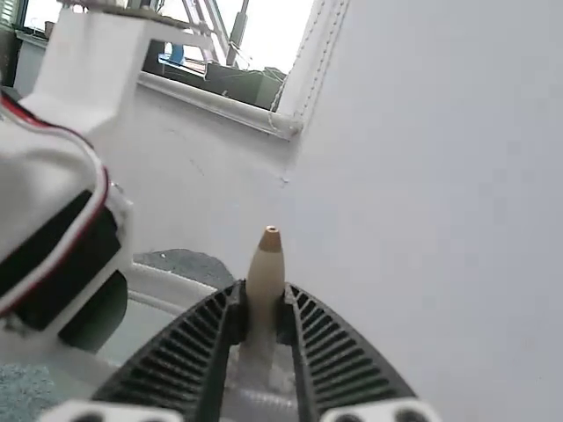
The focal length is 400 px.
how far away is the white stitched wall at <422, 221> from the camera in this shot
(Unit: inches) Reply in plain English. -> The white stitched wall at <422, 221> is at a depth of 16.8 inches.
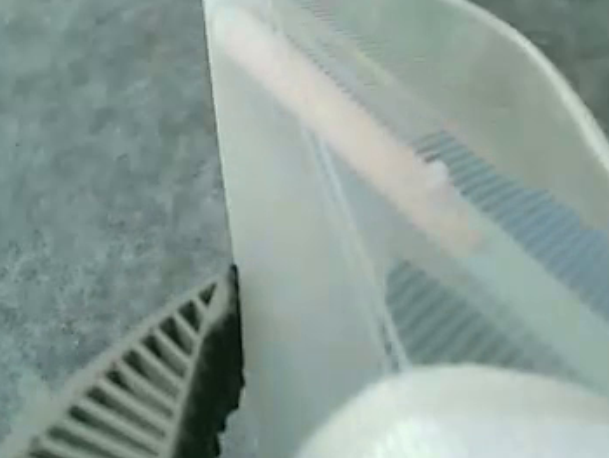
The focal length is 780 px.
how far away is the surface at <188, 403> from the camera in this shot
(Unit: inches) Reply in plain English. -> The surface at <188, 403> is at a depth of 3.9 inches.
